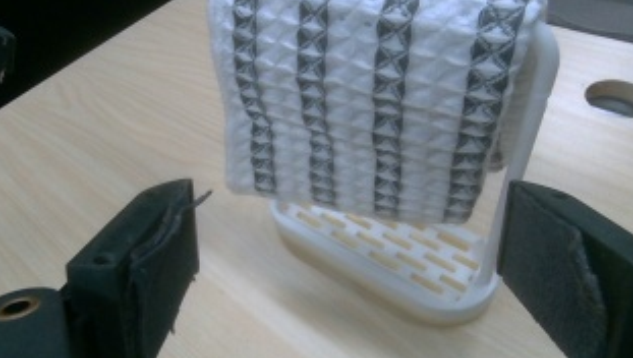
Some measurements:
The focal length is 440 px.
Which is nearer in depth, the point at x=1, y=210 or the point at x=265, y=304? the point at x=265, y=304
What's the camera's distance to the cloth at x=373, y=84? about 7.0 inches
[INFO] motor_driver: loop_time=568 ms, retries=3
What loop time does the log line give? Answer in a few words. 568 ms
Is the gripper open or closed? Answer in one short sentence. The gripper is open, with its two fingers spread apart.
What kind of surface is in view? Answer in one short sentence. It is a light wood-grain tabletop.
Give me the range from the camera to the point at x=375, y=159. about 8.3 inches
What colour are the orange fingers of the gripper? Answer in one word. Black
